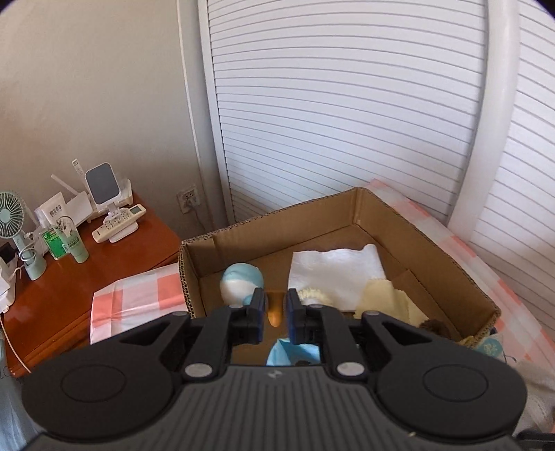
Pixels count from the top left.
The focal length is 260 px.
<question>How far is point (212, 105) from where the picture was taken? Give it in inches.</question>
<answer>roughly 28.8 inches</answer>
<question>For point (472, 152) and point (367, 300), which is farther from the camera?</question>
<answer>point (472, 152)</answer>
<question>Point (489, 176) vs point (87, 120), which is nearer the lens?</question>
<answer>point (489, 176)</answer>
<question>How far off is point (369, 199) from whoever took this picture? Give it in inches.</question>
<answer>roughly 12.8 inches</answer>
<question>what depth is point (454, 88) at
Give it in inches.</question>
<answer>roughly 11.1 inches</answer>
<question>How far do you reckon point (454, 88) is from point (367, 300)? Give it in inches.</question>
<answer>roughly 13.7 inches</answer>
<question>What is the distance between point (472, 152) and point (489, 176), measured point to point? Give it in inches.</question>
<answer>roughly 1.8 inches</answer>
